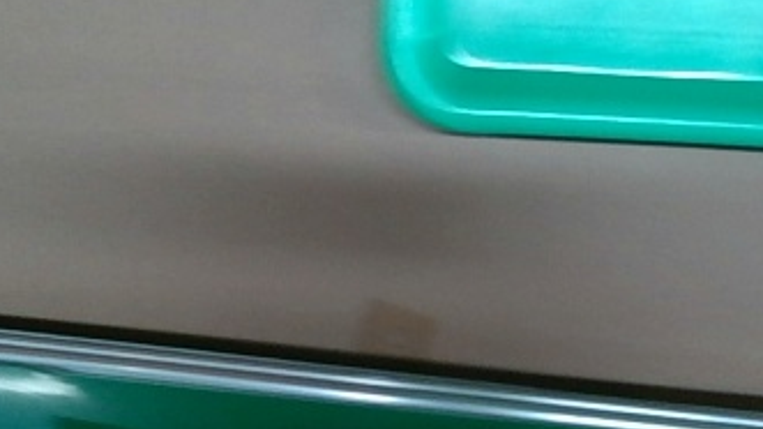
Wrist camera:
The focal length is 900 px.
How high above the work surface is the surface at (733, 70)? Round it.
0.00 m

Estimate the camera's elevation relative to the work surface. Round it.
0.34 m

